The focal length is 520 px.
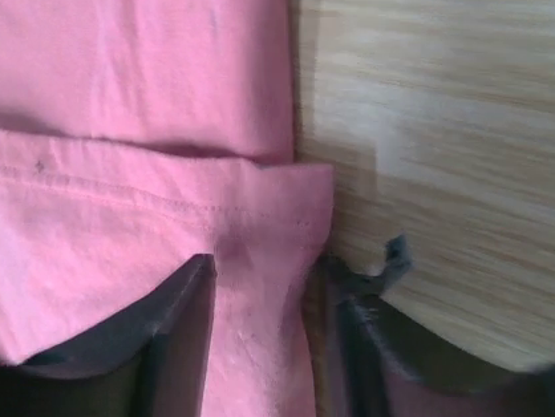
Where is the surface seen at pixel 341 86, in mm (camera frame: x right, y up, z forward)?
(16, 31, 131)

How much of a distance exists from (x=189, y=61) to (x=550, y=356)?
0.119 meters

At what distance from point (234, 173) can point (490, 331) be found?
7.7 cm

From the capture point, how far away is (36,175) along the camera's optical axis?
20.5 centimetres

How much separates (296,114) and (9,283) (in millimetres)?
186

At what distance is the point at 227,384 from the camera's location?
17.0 cm

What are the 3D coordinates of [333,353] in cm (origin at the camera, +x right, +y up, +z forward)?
(1.3, -3.4, 12.3)

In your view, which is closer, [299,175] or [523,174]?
[523,174]

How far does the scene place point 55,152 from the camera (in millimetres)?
195

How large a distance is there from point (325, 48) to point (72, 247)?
0.128 metres

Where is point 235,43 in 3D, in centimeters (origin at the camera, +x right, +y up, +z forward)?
(-1.1, 4.3, 13.3)

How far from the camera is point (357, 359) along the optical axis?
89 mm

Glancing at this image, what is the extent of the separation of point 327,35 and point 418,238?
0.056 metres

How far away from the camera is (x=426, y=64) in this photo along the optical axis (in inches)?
4.58

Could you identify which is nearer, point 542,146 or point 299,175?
point 542,146

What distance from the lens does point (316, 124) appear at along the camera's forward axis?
0.139m

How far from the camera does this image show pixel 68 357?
0.240 feet

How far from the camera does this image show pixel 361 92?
0.420 ft

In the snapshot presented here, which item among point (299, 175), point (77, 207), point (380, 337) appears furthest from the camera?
point (77, 207)

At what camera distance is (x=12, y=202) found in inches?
8.61

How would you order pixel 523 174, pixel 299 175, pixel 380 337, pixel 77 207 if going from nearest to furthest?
1. pixel 380 337
2. pixel 523 174
3. pixel 299 175
4. pixel 77 207

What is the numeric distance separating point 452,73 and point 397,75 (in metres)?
0.013

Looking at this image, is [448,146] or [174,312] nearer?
[174,312]
